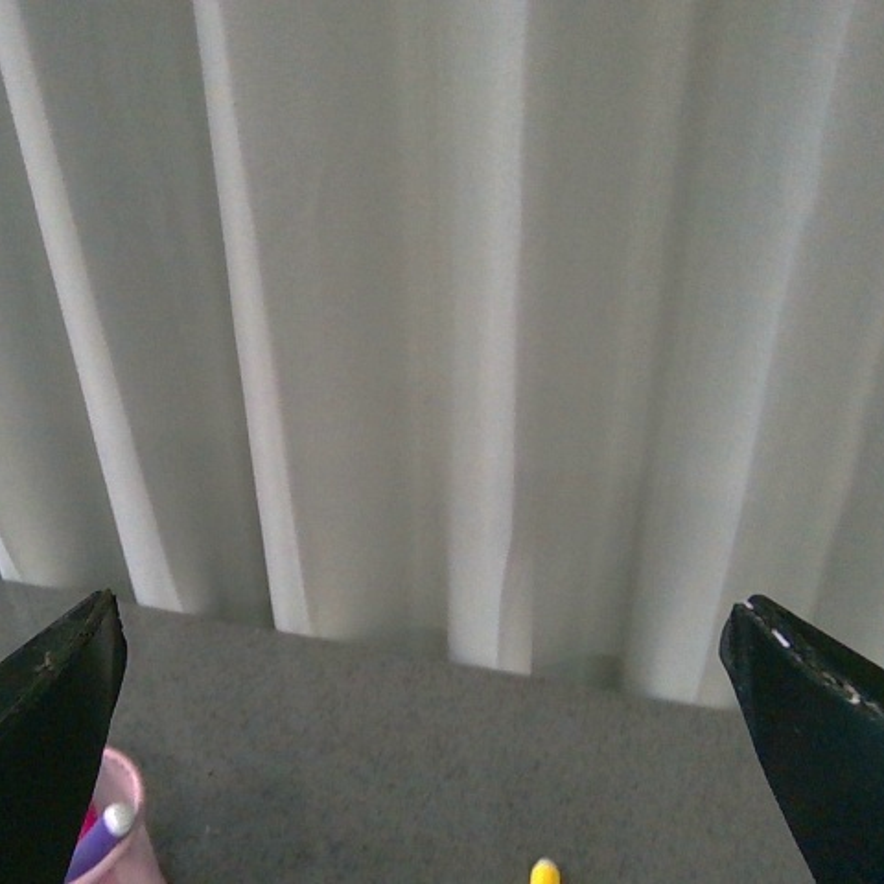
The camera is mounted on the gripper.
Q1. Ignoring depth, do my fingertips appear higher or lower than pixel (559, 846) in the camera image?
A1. In the camera image, the fingertips appear higher than pixel (559, 846).

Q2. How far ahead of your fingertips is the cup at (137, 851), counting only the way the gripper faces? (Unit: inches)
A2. 5.8 inches more.

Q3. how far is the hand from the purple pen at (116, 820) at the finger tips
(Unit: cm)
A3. The fingertips are 32.3 centimeters from the purple pen at (116, 820).

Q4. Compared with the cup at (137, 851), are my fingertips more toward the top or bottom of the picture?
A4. The fingertips are closer to the top edge than the cup at (137, 851).

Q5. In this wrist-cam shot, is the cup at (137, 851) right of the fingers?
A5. no

